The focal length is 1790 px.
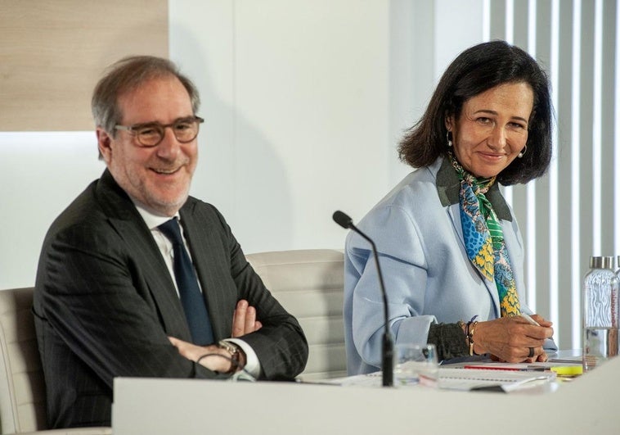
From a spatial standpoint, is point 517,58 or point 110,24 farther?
point 110,24

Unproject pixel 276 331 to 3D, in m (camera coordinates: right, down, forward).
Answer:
(-0.09, 0.31, 4.93)

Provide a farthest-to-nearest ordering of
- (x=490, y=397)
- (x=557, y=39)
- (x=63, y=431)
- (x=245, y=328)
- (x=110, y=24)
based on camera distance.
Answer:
(x=557, y=39)
(x=110, y=24)
(x=245, y=328)
(x=63, y=431)
(x=490, y=397)

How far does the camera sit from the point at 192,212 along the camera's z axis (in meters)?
5.13

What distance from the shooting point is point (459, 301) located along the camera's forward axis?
206 inches

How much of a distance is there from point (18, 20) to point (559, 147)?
2.97m

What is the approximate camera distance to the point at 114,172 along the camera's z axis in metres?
4.70

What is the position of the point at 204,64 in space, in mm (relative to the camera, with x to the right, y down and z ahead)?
(-468, -675, 7902)

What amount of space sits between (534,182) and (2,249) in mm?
2926

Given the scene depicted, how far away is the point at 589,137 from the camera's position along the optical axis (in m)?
8.89

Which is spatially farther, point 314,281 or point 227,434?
point 314,281

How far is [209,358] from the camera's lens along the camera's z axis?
14.4 feet

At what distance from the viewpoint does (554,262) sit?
9.02m

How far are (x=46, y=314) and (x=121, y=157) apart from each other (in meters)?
0.52

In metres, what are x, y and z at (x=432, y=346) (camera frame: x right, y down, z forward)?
(0.23, 0.25, 3.41)

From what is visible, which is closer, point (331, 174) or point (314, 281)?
point (314, 281)

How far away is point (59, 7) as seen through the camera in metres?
7.23

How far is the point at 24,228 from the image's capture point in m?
7.36

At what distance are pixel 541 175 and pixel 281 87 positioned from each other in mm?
2334

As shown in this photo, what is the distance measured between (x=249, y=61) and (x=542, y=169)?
7.49 ft

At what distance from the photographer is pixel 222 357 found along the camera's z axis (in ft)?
14.6

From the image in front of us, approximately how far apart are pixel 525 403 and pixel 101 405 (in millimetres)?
1625

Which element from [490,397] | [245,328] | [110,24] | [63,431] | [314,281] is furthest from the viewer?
[110,24]
